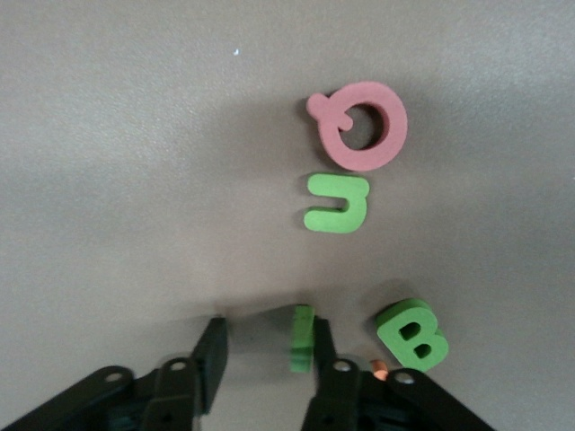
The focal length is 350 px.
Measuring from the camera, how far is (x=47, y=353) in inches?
6.44

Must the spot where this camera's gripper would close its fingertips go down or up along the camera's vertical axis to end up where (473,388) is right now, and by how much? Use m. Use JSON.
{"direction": "down", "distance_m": 0.020}

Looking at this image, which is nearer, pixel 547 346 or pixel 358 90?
pixel 358 90

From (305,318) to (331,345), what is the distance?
21mm

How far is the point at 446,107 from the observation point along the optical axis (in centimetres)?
13.5

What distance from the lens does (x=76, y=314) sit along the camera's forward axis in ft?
0.520

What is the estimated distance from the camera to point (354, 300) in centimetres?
15.7

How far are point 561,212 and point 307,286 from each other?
11.2 centimetres

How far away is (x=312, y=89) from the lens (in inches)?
5.28

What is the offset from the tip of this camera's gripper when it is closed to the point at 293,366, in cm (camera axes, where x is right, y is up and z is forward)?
(1.2, -0.2, -1.4)

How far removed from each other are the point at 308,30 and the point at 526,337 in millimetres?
166

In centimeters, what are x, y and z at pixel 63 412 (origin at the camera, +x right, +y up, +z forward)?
(-6.1, -5.2, 9.2)

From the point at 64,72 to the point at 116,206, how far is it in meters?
0.054

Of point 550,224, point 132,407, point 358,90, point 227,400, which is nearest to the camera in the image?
point 132,407

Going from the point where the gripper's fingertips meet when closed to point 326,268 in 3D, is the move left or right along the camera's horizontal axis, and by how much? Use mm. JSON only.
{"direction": "right", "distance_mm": 26}

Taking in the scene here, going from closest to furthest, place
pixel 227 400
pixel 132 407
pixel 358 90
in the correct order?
pixel 132 407, pixel 358 90, pixel 227 400

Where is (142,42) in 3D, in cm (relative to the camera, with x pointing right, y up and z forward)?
(-5.6, 6.7, 13.0)

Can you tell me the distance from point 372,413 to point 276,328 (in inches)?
2.51

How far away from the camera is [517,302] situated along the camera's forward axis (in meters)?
0.157

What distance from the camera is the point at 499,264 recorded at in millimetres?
152

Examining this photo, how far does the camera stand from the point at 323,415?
86 mm

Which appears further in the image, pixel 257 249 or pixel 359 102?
pixel 257 249

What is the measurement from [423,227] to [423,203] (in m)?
0.011

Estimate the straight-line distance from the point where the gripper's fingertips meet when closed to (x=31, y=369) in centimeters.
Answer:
11.4

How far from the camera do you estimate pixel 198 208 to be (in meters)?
0.146

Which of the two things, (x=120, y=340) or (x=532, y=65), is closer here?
(x=532, y=65)

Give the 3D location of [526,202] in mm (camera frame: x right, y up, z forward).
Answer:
(99, 7, 145)
